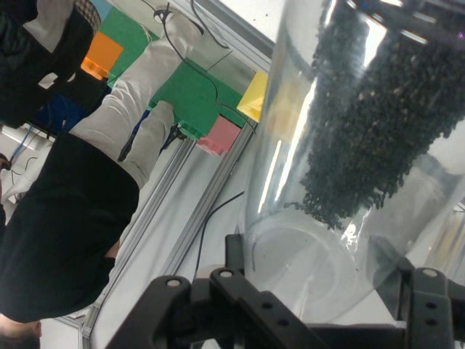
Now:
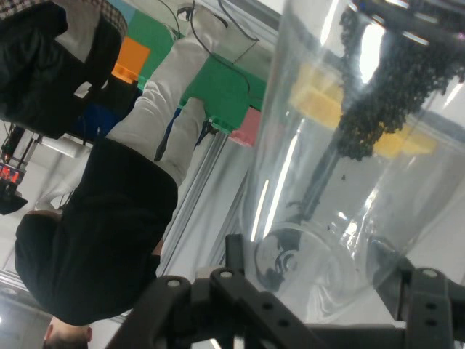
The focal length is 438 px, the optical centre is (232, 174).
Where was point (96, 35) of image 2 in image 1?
[67, 27]
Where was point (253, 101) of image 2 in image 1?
[223, 110]
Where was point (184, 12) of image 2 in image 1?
[160, 14]
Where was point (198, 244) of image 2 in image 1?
[156, 249]
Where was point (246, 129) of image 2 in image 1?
[214, 137]
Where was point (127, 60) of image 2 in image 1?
[98, 56]
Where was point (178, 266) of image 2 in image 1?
[133, 270]
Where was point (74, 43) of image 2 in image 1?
[43, 32]
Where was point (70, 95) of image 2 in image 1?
[34, 85]
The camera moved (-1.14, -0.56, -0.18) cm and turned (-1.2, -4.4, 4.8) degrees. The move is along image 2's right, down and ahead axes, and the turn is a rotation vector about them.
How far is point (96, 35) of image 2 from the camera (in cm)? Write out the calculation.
In image 1: (67, 27)
Lens distortion: small
Corrected for the turn = (67, 27) rotated by (1.2, 4.4, -4.8) degrees = (92, 33)
Shift in x = 92 − 96 = -4 px, too small to triangulate
Estimated depth ≈ 129.6 cm
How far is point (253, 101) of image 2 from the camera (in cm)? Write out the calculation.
In image 1: (223, 110)
Lens distortion: small
Corrected for the turn = (223, 110) rotated by (1.2, 4.4, -4.8) degrees = (251, 100)
Shift in x = 251 − 253 = -2 px, too small to triangulate
Estimated depth ≈ 245.8 cm
